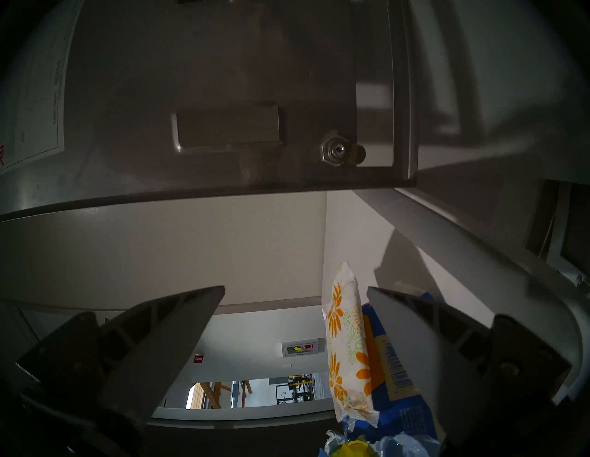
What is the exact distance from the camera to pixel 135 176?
0.568 ft

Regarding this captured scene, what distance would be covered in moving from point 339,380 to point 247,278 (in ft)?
1.666

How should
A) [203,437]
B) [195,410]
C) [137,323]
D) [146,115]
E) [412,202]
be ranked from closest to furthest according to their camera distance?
[137,323]
[146,115]
[412,202]
[203,437]
[195,410]

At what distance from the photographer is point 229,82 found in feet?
0.537

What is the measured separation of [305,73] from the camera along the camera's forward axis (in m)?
0.168

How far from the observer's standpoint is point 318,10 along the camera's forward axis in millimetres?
155

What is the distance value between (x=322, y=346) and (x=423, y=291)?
11.653 ft

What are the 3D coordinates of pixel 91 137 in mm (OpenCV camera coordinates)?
(-174, -79, 160)

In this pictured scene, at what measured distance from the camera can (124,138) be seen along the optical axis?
0.164 m

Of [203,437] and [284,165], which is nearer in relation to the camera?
[284,165]

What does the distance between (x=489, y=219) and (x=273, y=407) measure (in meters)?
1.510

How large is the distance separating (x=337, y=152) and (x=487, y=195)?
0.367 feet

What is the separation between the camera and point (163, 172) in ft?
0.576

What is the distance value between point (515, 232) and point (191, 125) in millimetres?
237

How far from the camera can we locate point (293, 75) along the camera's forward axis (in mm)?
168

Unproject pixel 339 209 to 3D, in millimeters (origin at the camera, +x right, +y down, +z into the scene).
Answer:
(95, -40, 468)

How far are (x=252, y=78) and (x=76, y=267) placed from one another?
80.9 centimetres

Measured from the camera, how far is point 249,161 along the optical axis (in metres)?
0.181

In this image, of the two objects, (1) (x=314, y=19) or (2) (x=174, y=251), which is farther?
(2) (x=174, y=251)

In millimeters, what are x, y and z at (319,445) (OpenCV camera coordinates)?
(124, 1082, 945)

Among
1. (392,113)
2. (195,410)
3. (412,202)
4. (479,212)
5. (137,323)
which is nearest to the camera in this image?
(137,323)

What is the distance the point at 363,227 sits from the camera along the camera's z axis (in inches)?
13.82

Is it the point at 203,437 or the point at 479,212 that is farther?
the point at 203,437
